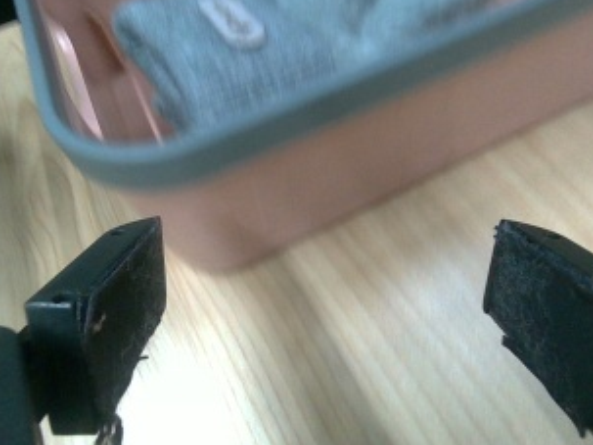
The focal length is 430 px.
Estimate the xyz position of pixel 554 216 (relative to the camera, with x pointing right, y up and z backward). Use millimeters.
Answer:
(112, 3, -187)

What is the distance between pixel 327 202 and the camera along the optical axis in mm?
172

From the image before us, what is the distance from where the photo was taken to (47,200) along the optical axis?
21.5 centimetres

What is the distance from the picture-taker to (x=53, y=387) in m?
0.063

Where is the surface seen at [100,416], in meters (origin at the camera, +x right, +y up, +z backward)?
(-0.031, -0.031, -0.066)

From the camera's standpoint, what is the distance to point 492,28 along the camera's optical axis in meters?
0.125

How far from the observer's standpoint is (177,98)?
152 millimetres

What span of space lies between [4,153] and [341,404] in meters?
0.224

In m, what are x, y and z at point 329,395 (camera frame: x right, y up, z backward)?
(0.012, -0.063, -0.156)

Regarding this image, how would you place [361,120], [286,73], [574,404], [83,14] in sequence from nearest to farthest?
[574,404] < [361,120] < [286,73] < [83,14]

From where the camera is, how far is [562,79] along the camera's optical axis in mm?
184

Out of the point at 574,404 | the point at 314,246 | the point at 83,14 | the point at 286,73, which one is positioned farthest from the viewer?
the point at 83,14

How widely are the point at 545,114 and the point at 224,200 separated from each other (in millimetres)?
164

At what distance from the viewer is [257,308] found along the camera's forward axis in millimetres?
176

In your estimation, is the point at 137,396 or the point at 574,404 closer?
the point at 574,404

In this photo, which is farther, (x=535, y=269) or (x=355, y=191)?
(x=355, y=191)

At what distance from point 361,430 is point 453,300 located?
62 millimetres

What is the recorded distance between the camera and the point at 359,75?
11.5 centimetres

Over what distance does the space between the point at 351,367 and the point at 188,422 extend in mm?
64

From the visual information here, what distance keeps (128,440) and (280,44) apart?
0.513 ft

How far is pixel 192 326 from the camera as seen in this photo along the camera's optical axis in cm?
17.4

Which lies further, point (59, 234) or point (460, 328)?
point (59, 234)

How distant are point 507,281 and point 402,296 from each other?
8.7 cm
